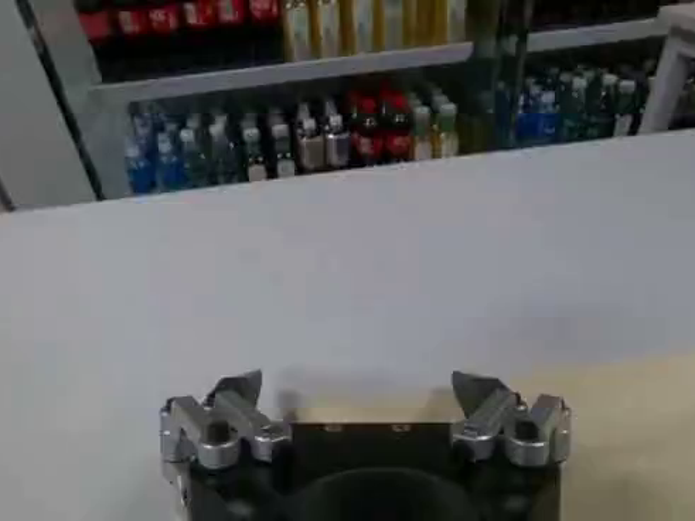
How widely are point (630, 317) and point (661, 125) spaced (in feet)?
3.36

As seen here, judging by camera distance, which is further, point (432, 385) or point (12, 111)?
point (12, 111)

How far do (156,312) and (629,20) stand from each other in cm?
129.1

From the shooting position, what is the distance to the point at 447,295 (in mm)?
286

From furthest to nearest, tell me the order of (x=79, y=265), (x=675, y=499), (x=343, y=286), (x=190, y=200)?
(x=190, y=200)
(x=79, y=265)
(x=343, y=286)
(x=675, y=499)

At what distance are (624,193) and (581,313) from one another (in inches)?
6.17

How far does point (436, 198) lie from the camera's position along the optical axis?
379mm

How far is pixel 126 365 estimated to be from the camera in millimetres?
250

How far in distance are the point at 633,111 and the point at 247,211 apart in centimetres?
124.6

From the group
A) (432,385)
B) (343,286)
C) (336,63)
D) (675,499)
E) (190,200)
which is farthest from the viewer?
(336,63)

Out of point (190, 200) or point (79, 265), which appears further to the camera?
point (190, 200)

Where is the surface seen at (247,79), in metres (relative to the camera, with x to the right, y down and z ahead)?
(-0.226, -0.404, 1.042)

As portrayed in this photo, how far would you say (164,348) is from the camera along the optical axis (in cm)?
26.0

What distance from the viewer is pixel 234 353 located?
0.835ft

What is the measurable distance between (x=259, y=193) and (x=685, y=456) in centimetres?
32.7

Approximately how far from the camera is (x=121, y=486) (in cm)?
19.5

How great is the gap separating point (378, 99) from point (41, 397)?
109.4 centimetres

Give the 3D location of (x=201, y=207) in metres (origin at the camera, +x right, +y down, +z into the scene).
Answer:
(-0.123, -0.044, 0.388)

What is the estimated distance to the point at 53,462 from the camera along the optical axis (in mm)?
205

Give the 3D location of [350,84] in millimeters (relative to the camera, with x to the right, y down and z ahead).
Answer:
(6, -468, 1248)

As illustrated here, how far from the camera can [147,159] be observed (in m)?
1.13

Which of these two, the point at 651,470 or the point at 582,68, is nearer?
the point at 651,470

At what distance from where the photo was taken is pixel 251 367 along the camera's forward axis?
0.25m
